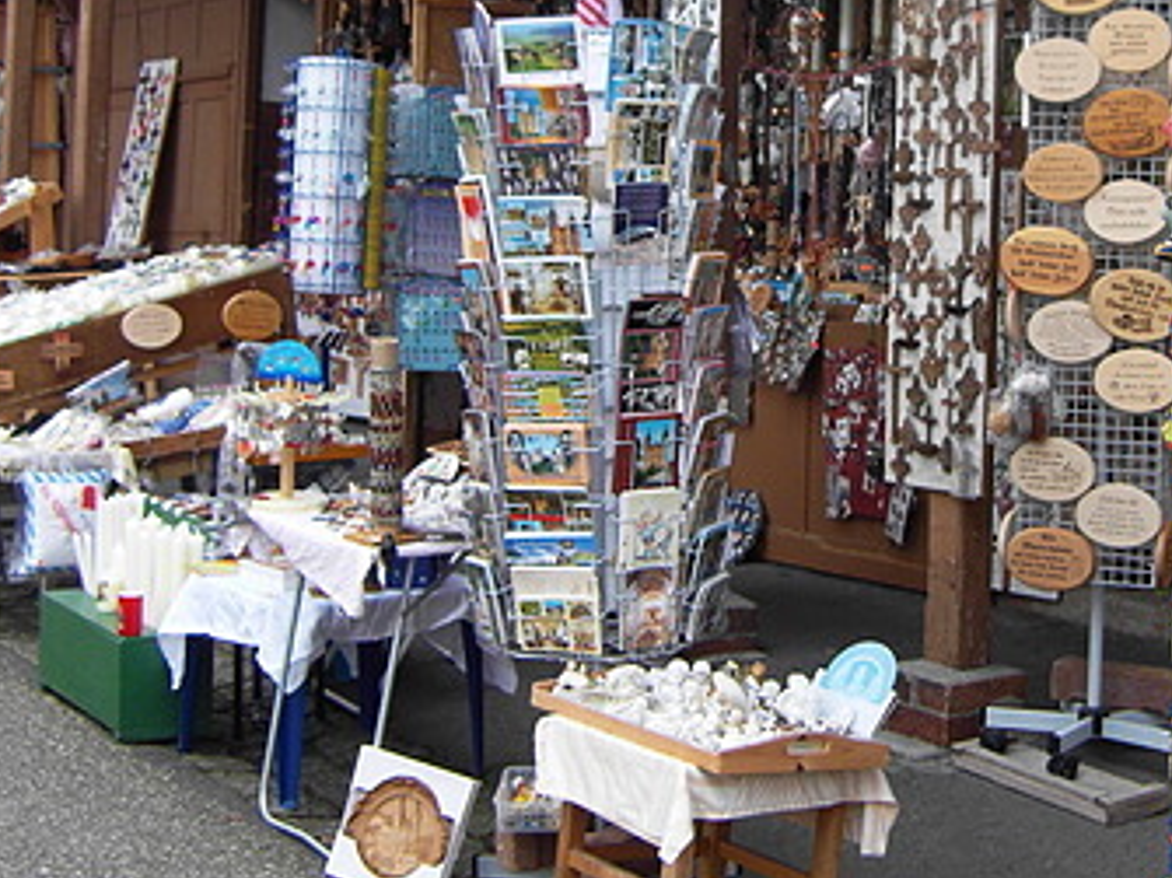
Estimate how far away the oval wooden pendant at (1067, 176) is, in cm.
675.8
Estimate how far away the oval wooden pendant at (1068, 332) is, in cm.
669.5
